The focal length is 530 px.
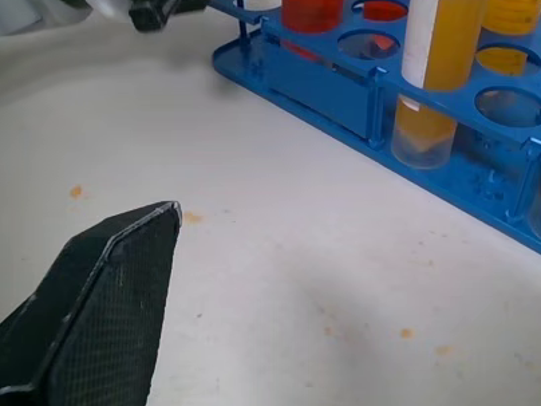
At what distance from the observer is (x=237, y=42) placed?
31.5cm

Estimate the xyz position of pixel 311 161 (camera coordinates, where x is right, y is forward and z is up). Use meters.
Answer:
(0.020, 0.251, 0.020)

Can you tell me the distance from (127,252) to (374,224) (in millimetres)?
158

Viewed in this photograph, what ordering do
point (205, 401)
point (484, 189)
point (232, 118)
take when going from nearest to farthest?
point (205, 401)
point (484, 189)
point (232, 118)

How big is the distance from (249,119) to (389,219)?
0.095 metres

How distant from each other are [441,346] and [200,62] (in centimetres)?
21.4

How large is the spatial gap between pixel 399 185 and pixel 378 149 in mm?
19

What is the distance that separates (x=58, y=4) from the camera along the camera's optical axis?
9.97 inches

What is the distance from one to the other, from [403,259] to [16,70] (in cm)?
24.8

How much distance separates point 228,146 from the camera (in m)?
0.263

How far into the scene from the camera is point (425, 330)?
0.186 meters

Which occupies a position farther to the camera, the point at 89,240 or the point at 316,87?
the point at 316,87

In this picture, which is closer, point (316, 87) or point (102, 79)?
point (316, 87)

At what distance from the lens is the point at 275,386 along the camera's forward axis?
17.5 cm

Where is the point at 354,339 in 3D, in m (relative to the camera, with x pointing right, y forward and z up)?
(0.030, 0.185, -0.048)

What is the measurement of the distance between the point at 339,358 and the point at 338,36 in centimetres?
13.7

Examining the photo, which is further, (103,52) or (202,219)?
(103,52)

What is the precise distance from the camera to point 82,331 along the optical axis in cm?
6.4

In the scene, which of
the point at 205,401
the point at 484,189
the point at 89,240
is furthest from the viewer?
the point at 484,189

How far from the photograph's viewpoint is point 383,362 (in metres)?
0.178

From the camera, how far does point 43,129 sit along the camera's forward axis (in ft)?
0.909

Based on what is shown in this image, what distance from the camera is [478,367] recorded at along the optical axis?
174mm

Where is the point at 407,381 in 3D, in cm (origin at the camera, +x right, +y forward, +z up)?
(4.6, 17.3, -5.9)
